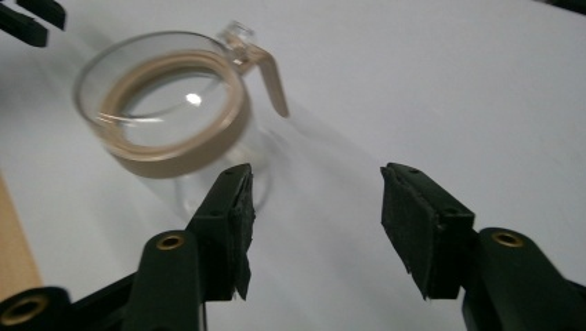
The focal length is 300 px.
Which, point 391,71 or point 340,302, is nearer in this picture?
point 340,302

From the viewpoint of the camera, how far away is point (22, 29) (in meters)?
0.257

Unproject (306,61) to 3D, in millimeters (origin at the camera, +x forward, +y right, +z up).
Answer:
(302, 14, 105)

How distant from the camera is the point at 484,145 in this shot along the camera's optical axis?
9.07 inches

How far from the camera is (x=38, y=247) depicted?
218 mm

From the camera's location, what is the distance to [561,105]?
24.5 cm

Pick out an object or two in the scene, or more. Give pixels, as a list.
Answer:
- jar [166,117]

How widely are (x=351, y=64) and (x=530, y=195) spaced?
182 millimetres

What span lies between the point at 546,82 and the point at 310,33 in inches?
8.80

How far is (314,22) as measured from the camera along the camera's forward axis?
33.5 centimetres

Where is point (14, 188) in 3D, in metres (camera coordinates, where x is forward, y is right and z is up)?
(0.249, -0.232, -0.019)

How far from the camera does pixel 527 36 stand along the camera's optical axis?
0.961 ft

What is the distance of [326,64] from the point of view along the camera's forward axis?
0.973 feet

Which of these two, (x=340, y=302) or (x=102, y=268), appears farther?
(x=102, y=268)

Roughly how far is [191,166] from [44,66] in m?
0.321

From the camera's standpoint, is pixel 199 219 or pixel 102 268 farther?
pixel 102 268

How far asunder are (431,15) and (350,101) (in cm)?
15.5

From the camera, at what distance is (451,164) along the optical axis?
22.4 cm
